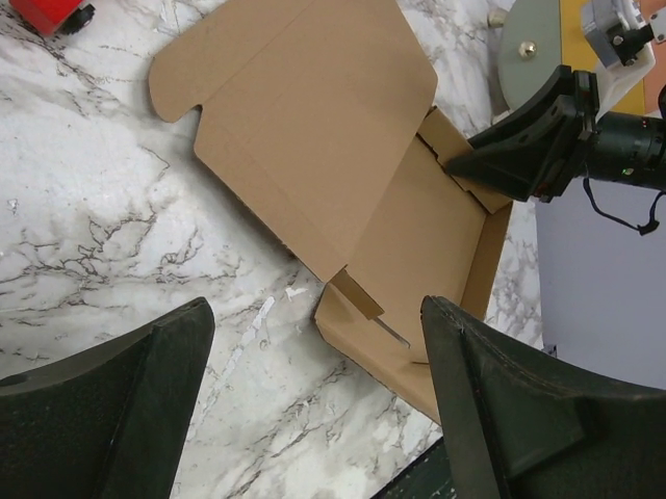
Measuring sideways from the red toy car located at column 52, row 16, which edge of the frame, right or left, could a ruler reach only in the longest distance? Format: JSON
=> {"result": "right"}
Which side of the gripper, left or right, faces toward the red toy car located at column 52, row 16 in the camera image? Format: JSON
=> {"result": "left"}
